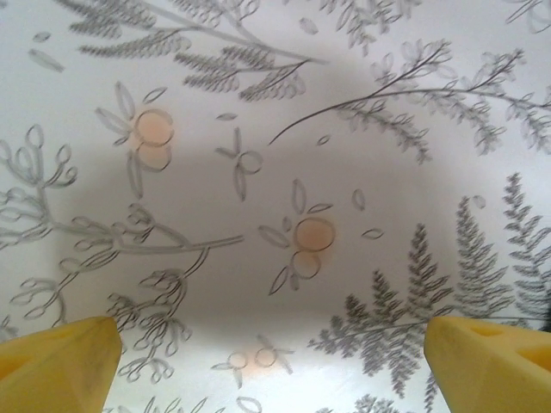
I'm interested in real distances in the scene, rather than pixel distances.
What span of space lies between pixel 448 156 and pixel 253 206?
6.6cm

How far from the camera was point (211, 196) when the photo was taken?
0.102m

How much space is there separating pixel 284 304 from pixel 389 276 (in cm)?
3.6

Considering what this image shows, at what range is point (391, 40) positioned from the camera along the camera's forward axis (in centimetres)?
10.3

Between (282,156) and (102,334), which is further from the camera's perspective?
(282,156)

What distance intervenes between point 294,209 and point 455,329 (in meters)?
0.055

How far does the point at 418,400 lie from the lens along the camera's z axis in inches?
4.69

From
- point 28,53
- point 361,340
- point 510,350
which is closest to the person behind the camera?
point 510,350

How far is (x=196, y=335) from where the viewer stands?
0.106 meters

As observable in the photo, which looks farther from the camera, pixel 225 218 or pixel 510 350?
pixel 225 218

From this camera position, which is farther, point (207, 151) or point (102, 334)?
point (207, 151)

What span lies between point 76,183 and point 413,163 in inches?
4.08

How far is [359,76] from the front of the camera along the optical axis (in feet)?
0.339

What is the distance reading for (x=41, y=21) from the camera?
0.297 ft

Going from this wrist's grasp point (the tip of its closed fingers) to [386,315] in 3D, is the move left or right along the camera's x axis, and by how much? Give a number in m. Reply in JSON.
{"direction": "right", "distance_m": 0.035}

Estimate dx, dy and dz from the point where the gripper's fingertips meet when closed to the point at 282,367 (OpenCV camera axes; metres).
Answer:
(0.000, 0.019, 0.017)

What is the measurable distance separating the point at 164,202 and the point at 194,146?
19 mm

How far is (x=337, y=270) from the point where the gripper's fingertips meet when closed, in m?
0.027

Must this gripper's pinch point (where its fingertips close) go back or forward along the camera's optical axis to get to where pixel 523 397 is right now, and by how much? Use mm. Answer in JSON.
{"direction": "back", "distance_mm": 28}

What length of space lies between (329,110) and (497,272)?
82mm

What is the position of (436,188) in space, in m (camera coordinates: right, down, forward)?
(0.053, -0.006, 0.111)

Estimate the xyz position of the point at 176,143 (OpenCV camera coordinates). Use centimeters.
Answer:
(-3.0, -1.9, 9.9)

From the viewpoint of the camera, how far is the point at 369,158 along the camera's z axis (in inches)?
4.20

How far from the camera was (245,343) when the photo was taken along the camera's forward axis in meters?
0.108

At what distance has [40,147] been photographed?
94 millimetres

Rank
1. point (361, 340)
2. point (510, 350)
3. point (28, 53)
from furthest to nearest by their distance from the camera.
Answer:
point (361, 340), point (28, 53), point (510, 350)

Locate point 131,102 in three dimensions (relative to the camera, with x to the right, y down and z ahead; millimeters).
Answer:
(-42, -30, 96)
